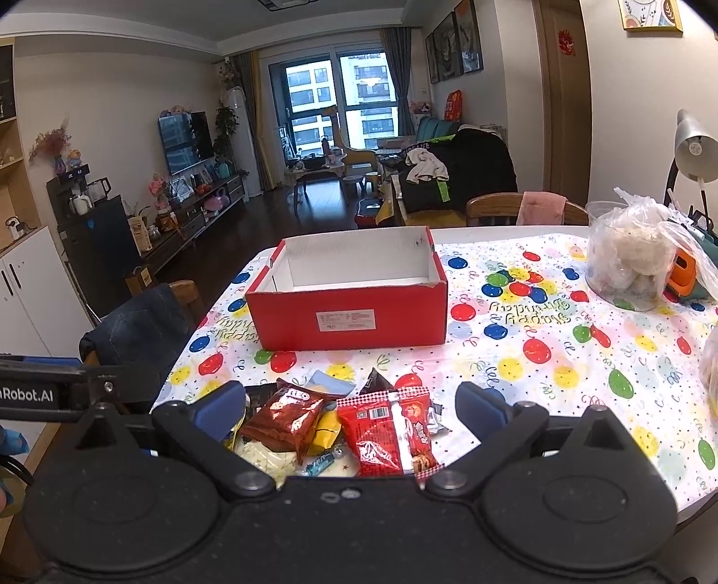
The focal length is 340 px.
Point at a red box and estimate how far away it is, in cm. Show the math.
Position in the image: (365, 289)
Edge pixels: (245, 295), (447, 284)
Size in pixels = √((447 − 245)² + (295 − 284)²) = 202 px
Actual size ≈ 27.8 cm
Distance from the camera = focal length × actual size ÷ size in pixels = 340 × 27.8 ÷ 202 = 46.8 cm
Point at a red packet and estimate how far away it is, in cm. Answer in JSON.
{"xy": [385, 424], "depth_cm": 32.5}
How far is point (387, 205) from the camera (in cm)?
230.4
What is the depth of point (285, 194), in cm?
453.6
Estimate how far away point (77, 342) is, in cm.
156.0
